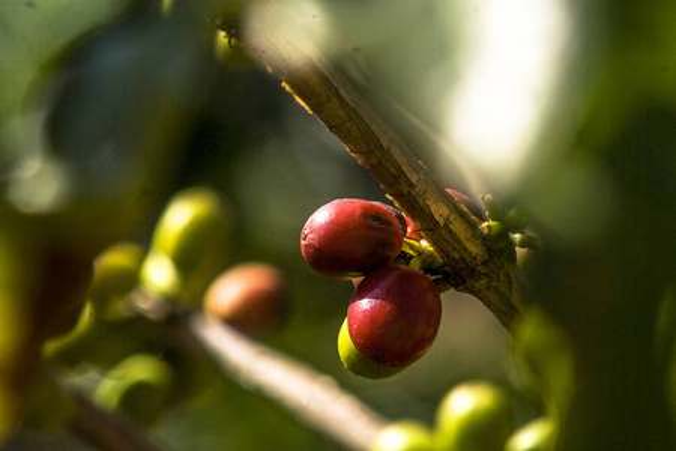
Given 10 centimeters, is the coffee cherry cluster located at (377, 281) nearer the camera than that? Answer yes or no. No
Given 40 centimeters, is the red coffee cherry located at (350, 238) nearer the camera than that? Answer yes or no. Yes
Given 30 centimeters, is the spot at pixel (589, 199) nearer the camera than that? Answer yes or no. Yes
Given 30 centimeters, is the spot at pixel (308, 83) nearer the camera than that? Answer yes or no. Yes
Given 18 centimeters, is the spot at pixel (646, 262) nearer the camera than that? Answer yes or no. Yes
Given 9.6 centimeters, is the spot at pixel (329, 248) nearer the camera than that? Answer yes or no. No
